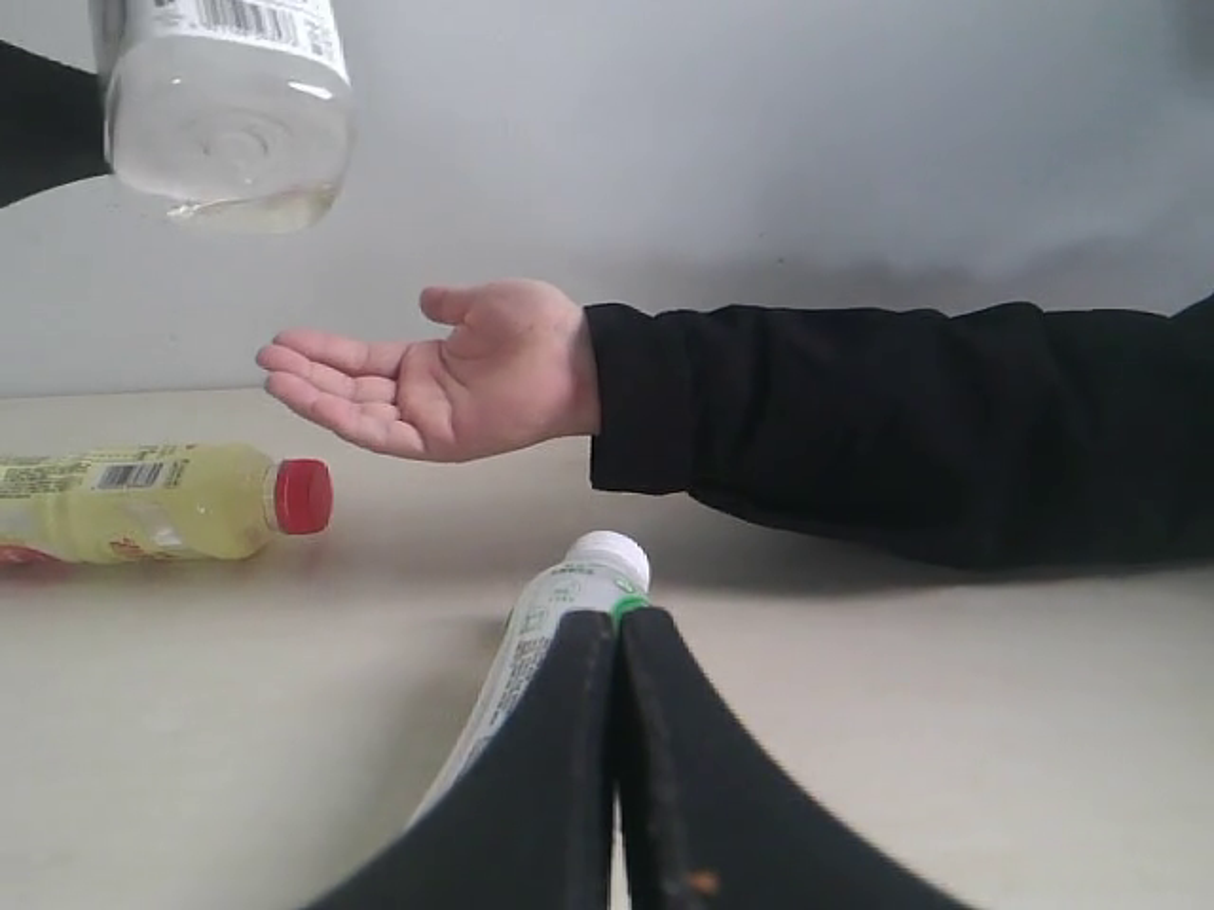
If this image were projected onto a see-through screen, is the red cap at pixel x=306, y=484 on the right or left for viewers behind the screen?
right

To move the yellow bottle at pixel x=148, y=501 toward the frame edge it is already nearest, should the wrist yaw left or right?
right

